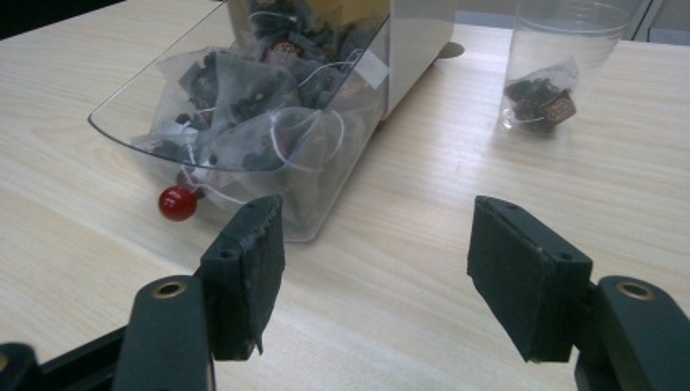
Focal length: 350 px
(1) Judging by depth only, is the surface at (602,316) nearer to the viewer than the surface at (101,329)? Yes or no?
Solution: Yes
(2) Judging by depth only, is the surface at (443,367) nearer to the viewer than the surface at (114,64)? Yes or no?
Solution: Yes
(3) Judging by depth only, is the surface at (173,206) nearer to the viewer than the surface at (552,370)? Yes or no?
Solution: No
(4) So how far away from us is the surface at (619,136) in this picture? In mm, please.
Solution: About 244mm
(5) Give the 3D distance separating the surface at (602,316) and the surface at (173,206). In mm, please.
Solution: About 165mm
